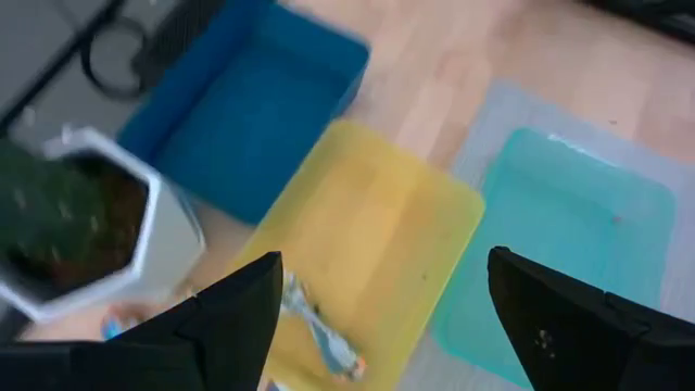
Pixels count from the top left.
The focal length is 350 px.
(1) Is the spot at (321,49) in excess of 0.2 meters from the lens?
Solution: yes
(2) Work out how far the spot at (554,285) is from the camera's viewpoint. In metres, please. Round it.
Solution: about 0.08 meters
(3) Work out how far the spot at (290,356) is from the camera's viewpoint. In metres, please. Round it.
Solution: about 0.37 meters
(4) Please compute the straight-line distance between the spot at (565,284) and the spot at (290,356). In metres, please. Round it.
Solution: about 0.34 meters
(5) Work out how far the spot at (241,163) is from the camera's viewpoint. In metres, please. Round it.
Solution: about 0.43 meters
